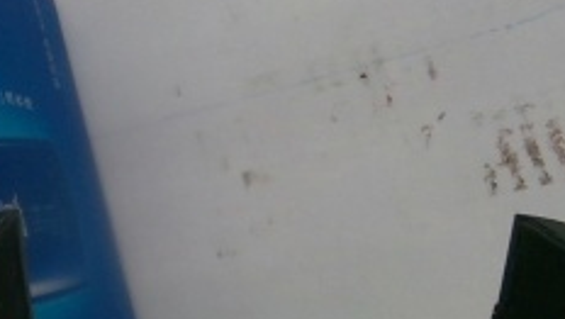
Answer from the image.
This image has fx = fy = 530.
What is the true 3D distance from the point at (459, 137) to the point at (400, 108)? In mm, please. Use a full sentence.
The Euclidean distance from the point at (459, 137) to the point at (400, 108) measures 31 millimetres.
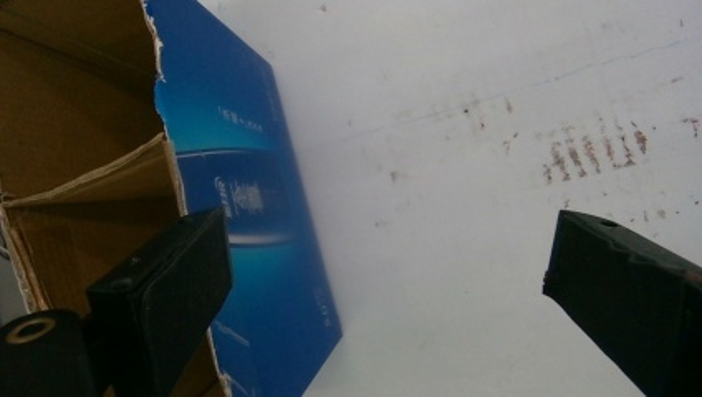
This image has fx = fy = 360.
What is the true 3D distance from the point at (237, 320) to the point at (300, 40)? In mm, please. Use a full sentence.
The Euclidean distance from the point at (237, 320) to the point at (300, 40) measures 241 millimetres.
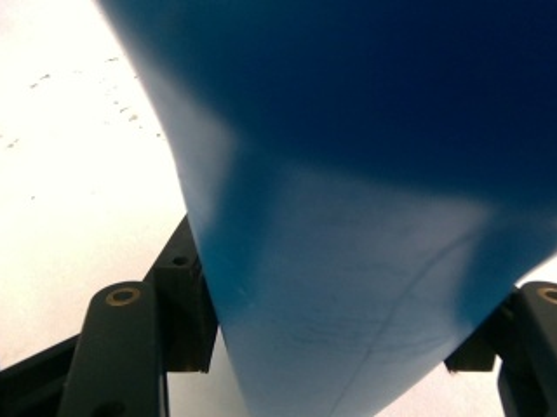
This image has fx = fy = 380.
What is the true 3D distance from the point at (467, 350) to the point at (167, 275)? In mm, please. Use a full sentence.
The Euclidean distance from the point at (467, 350) to the point at (167, 275) measures 65 millimetres.
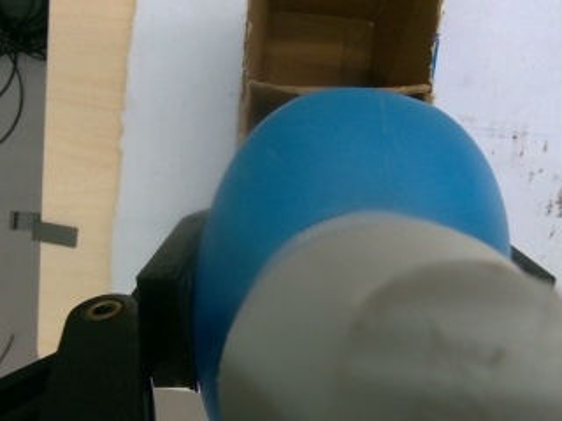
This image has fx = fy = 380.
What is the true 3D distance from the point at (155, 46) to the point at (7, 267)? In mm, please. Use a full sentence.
The Euclidean distance from the point at (155, 46) to the point at (7, 267) measures 1020 millimetres.
